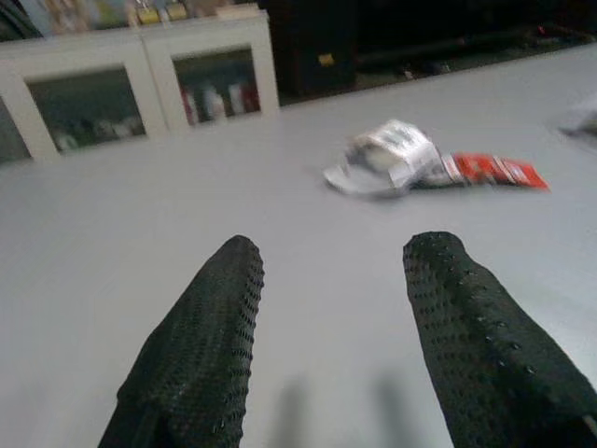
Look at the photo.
Operator: At what distance from the camera does the surface at (119,63) appear (centimetres)? Leave out the unit.
Robot: 93.3
Operator: What's the spatial distance between the surface at (266,101) and the surface at (82,119) (centimetres)? Leave out the unit.
Robot: 49.3
Operator: what is distance between the surface at (119,63) and the surface at (451,287)
Answer in centimetres. Leave out the unit.
Robot: 106.3
Operator: how far away is the surface at (451,287) from the camera in this shot
Answer in centimetres. Leave out the unit.
Robot: 7.3
Operator: How much greater is the camera distance to the surface at (266,101) than to the surface at (439,161) (centimetres)? Leave out the unit.
Robot: 71.1
